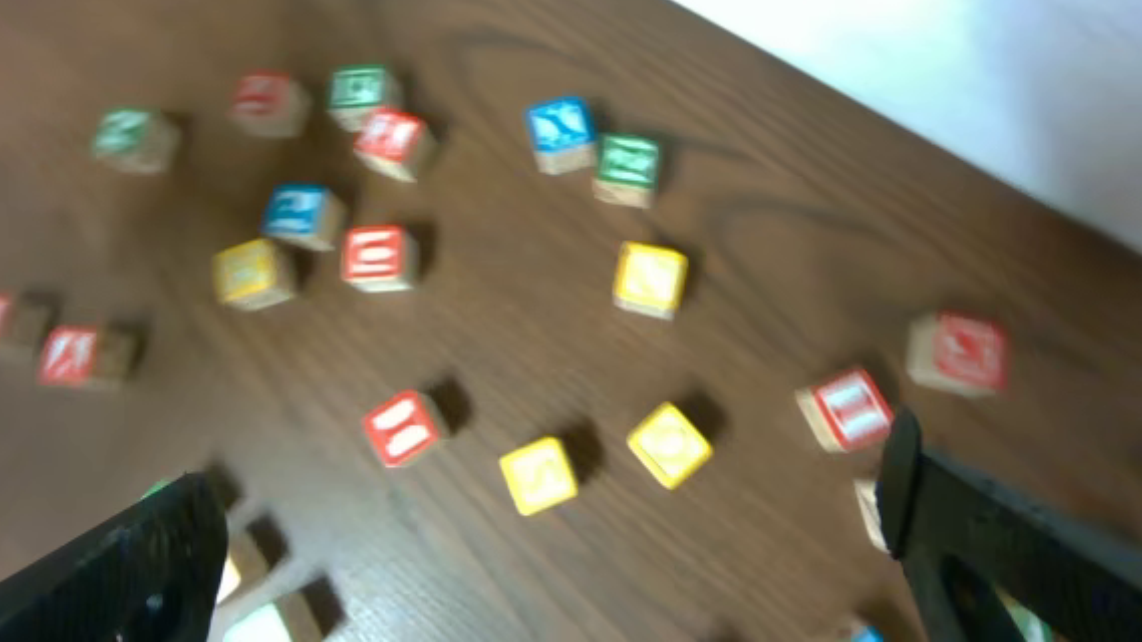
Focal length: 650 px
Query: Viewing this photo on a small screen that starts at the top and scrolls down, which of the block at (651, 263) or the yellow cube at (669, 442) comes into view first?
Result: the block
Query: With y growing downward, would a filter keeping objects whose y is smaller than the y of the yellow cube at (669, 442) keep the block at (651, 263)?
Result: yes
